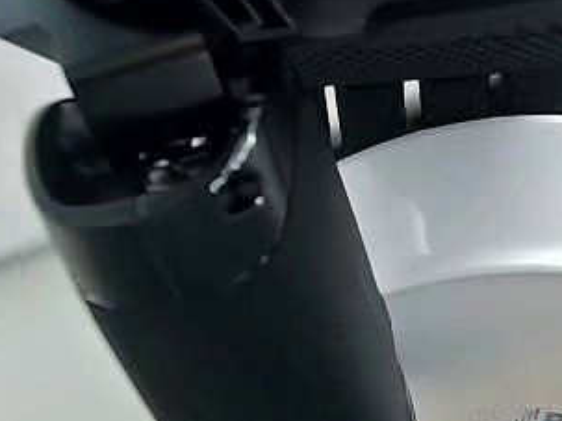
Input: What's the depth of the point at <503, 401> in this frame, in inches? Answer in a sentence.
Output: Seen from the camera, the point at <503, 401> lies at a depth of 5.2 inches.
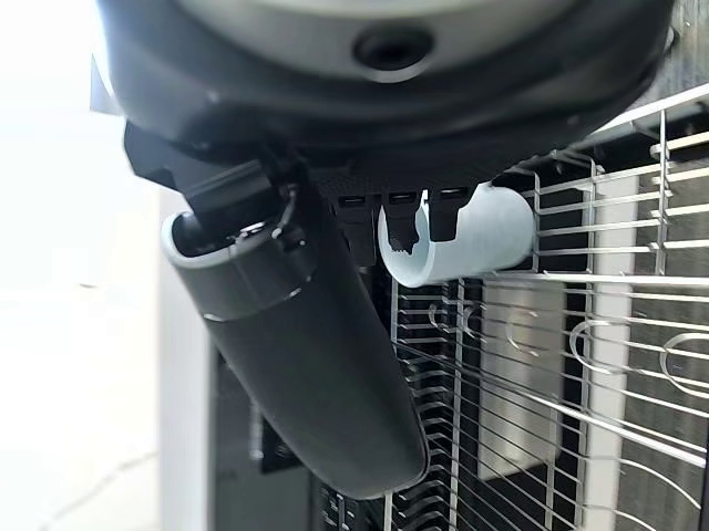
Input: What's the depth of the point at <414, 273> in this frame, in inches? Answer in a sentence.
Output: Seen from the camera, the point at <414, 273> lies at a depth of 9.9 inches.
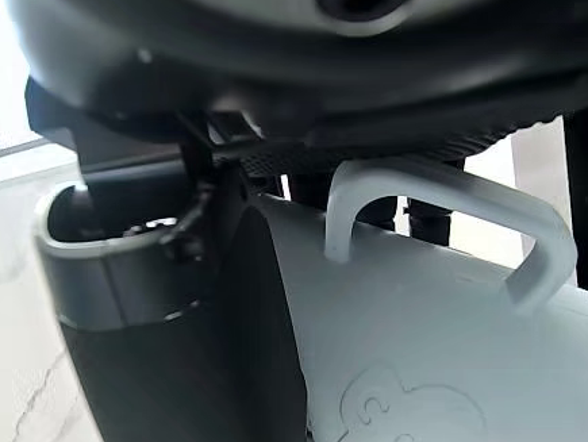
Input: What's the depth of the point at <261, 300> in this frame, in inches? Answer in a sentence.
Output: Seen from the camera, the point at <261, 300> lies at a depth of 2.6 inches.
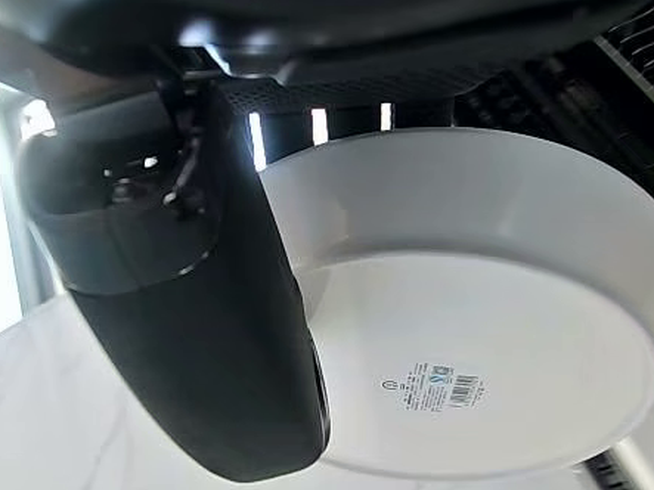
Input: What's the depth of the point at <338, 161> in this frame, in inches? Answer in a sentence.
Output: Seen from the camera, the point at <338, 161> lies at a depth of 4.7 inches.
